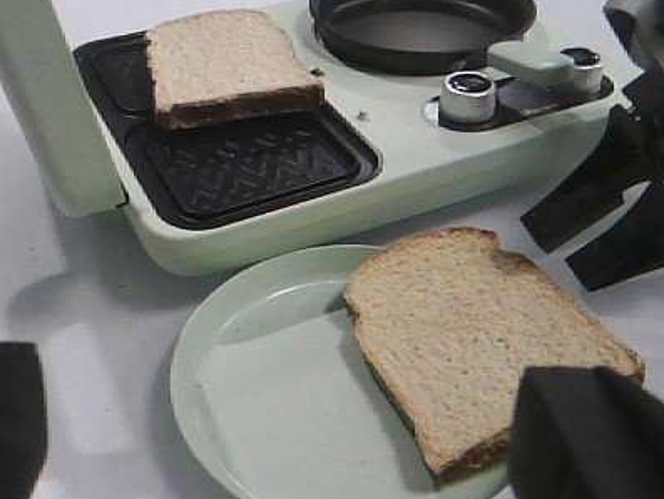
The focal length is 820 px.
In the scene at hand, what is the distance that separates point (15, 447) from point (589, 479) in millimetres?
63

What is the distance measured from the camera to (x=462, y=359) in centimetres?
40.9

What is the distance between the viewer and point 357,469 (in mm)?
383

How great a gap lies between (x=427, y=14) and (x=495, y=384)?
0.356 meters

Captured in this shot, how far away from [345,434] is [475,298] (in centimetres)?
10.1

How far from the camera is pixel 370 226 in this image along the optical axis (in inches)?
19.31

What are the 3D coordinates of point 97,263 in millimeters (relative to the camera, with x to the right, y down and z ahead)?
(-142, 9, 491)

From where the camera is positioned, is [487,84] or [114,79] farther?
[114,79]

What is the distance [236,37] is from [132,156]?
13.6 centimetres

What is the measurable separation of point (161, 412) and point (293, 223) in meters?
0.122

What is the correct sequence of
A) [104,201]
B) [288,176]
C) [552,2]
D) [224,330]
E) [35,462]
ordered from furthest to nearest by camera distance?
1. [552,2]
2. [288,176]
3. [224,330]
4. [104,201]
5. [35,462]

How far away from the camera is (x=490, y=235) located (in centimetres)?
46.3

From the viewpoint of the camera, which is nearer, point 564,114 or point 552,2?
point 564,114

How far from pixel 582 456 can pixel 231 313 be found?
1.203 feet

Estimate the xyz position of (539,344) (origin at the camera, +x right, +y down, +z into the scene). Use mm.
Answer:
(100, 46, 409)

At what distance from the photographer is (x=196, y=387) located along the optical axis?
412 millimetres

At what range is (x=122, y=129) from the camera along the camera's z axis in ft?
1.646

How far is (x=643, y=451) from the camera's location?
3.51 inches

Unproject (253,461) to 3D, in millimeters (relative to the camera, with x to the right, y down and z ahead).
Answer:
(-37, 98, 382)

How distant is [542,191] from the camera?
559 millimetres

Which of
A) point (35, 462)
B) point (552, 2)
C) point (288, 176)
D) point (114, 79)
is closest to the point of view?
point (35, 462)

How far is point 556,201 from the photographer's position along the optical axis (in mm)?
446
